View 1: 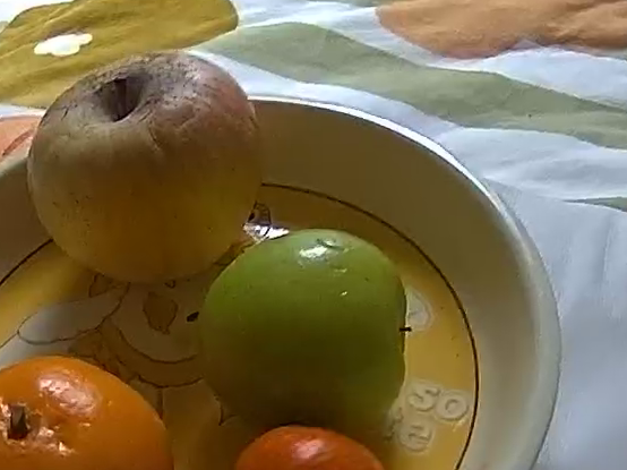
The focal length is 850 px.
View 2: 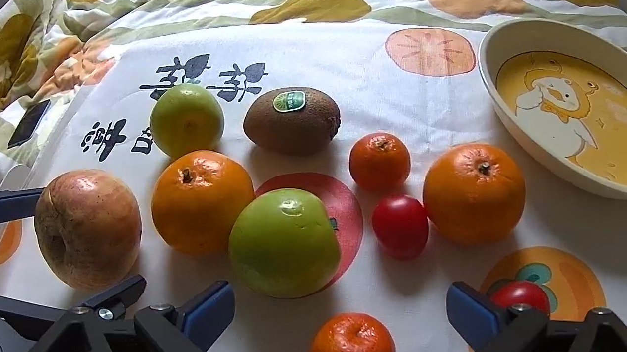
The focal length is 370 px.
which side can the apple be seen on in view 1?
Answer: left
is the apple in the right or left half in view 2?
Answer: left
